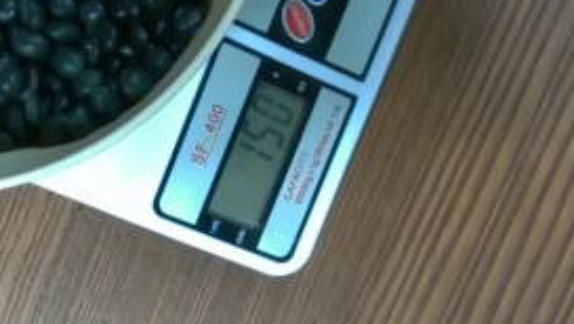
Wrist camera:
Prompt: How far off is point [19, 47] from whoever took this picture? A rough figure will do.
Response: 20 centimetres

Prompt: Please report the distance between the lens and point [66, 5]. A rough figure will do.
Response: 20 centimetres

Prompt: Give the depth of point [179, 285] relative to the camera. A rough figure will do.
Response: 27 centimetres

